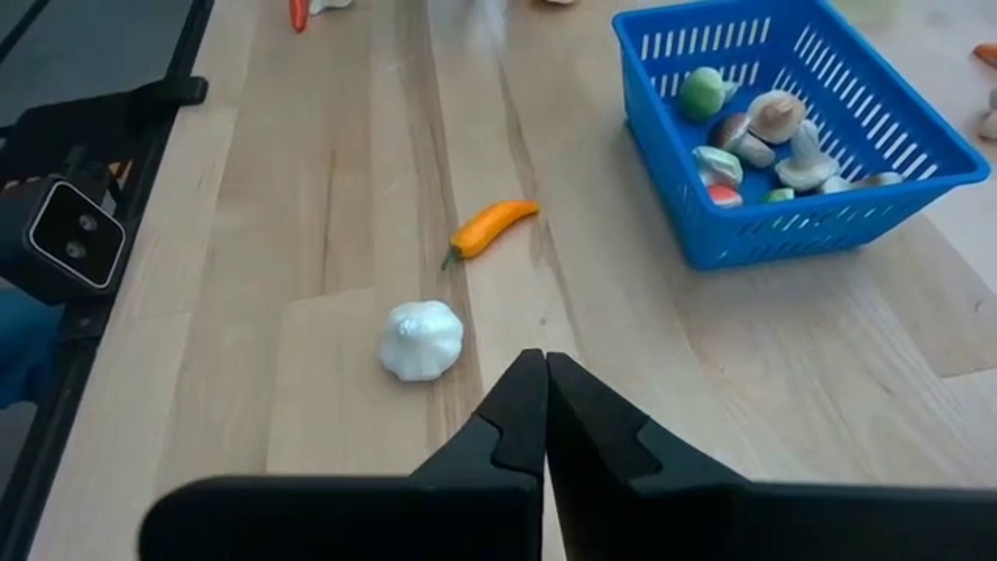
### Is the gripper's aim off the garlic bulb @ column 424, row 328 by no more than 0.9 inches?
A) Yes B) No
B)

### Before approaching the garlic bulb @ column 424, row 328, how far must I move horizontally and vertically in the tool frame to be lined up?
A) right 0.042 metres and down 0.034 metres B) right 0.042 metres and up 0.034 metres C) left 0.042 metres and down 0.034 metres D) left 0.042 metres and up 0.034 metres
C)

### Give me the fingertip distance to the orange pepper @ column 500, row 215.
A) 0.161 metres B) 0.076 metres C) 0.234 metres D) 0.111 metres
A)

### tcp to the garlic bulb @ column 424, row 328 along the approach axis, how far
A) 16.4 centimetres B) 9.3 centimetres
B)

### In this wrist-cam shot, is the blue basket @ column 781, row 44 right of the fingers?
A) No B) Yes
B)

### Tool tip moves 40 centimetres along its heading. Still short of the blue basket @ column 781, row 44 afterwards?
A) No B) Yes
A)

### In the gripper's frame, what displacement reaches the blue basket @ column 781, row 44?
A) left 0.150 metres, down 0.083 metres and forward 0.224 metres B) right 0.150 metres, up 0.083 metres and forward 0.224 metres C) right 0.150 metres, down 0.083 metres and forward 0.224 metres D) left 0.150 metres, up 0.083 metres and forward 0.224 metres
B)

